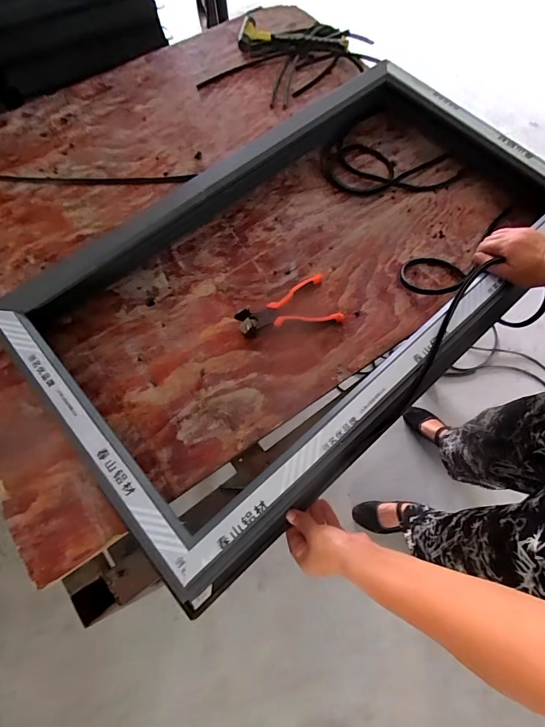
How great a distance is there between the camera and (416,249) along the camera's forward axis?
679 mm

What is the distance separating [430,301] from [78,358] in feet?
1.936

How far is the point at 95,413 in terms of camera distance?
1.682ft

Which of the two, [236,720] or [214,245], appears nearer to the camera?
[214,245]

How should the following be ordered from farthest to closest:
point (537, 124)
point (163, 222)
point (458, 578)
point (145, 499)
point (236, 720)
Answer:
1. point (537, 124)
2. point (236, 720)
3. point (163, 222)
4. point (145, 499)
5. point (458, 578)

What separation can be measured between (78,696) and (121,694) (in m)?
0.117

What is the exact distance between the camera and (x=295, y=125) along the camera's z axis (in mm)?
692

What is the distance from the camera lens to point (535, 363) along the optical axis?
52.68 inches

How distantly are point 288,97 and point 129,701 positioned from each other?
1571 millimetres

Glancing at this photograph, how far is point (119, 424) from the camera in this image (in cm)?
58.0

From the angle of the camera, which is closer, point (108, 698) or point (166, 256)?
point (166, 256)

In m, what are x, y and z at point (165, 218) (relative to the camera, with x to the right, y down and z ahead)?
(-0.172, -0.239, 0.637)

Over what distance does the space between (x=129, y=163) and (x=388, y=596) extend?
0.864 m

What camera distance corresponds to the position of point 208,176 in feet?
2.170

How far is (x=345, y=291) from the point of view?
0.649 metres

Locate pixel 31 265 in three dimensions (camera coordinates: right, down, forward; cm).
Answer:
(-42.4, -17.5, 70.7)

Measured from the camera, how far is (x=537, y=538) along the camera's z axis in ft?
1.387

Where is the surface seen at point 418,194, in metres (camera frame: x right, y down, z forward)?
(0.292, -0.333, 0.726)

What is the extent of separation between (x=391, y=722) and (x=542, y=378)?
1.192 meters

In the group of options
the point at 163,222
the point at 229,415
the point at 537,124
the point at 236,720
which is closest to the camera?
the point at 229,415

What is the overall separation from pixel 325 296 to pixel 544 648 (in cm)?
51.6

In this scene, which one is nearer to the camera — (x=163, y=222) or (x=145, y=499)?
(x=145, y=499)

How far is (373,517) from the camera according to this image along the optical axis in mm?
1158
